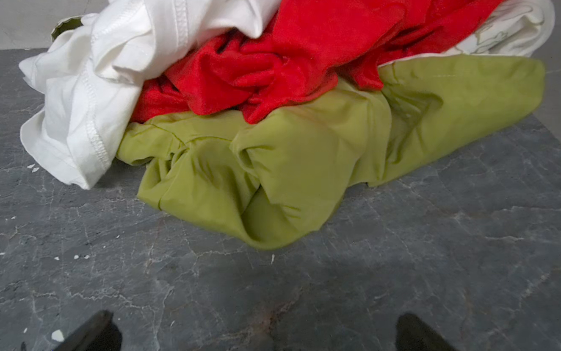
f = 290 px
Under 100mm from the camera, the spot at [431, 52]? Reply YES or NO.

NO

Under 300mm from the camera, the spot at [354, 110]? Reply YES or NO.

YES

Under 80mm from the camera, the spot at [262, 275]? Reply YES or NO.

NO

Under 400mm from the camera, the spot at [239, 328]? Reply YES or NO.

YES

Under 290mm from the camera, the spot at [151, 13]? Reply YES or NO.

YES

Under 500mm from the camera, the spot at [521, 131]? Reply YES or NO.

YES

